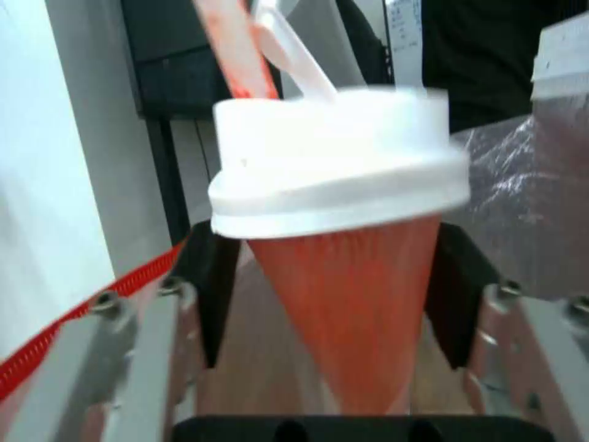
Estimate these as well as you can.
Q: What's the camera's distance to the spot at (24,330)?
A. 789 mm B. 4468 mm C. 1407 mm D. 2507 mm
A: A.
Q: How far is it from the spot at (123,251) over to the spot at (396,50)?
A. 1039 mm B. 2156 mm
A: B.
Q: I need to know: is the spot at (141,136) over 340 mm from the camera?
A. No B. Yes
A: B.
Q: Distance of the spot at (123,251) from the lens?
A. 406 mm B. 717 mm
A: B.
Q: Any idea how far the spot at (24,330) is from the spot at (141,136)?
A. 496 mm B. 963 mm
A: A.
Q: How far is the spot at (72,194) from where the picture was taken?
A. 671 mm B. 139 mm C. 306 mm D. 1475 mm
A: A.
Q: Range to the spot at (26,95)?
A. 372 mm B. 1127 mm C. 1962 mm D. 648 mm
A: D.
